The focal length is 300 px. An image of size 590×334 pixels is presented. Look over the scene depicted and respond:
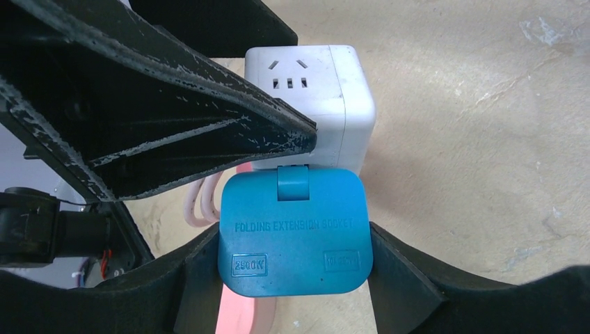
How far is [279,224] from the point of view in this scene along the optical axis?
5.03 inches

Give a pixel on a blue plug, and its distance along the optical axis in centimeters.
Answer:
(293, 233), 12.6 centimeters

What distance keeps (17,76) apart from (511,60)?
233 millimetres

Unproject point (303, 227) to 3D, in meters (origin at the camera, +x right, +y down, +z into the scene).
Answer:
(0.001, 0.024, 0.127)

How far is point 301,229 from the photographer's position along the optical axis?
127 mm

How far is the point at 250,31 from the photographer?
15.1cm

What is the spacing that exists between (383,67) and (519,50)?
0.289 ft

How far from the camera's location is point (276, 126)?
0.110 metres

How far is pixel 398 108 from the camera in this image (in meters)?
0.224

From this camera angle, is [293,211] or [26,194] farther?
[26,194]

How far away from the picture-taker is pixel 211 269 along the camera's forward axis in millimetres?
111

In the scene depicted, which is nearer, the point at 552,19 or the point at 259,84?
the point at 259,84

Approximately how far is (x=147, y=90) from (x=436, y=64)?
0.196 metres

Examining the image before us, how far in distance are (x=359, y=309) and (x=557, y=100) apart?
17.8 cm

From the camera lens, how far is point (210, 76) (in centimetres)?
8.7

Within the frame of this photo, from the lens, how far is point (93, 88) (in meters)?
0.084

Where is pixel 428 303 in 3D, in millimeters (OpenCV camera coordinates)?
(30, 31, 71)

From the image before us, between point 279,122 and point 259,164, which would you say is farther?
point 259,164
